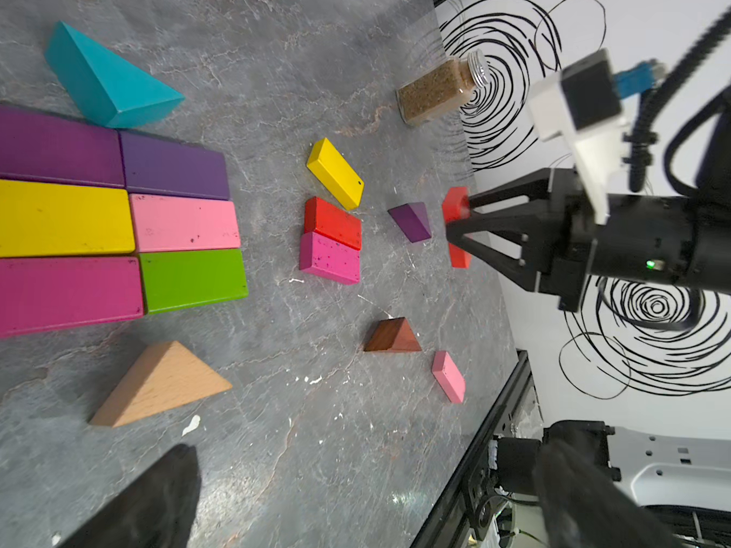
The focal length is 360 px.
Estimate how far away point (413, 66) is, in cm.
57.6
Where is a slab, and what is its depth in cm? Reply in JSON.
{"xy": [18, 295], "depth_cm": 14.3}
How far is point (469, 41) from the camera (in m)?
0.76
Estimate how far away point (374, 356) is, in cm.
34.7
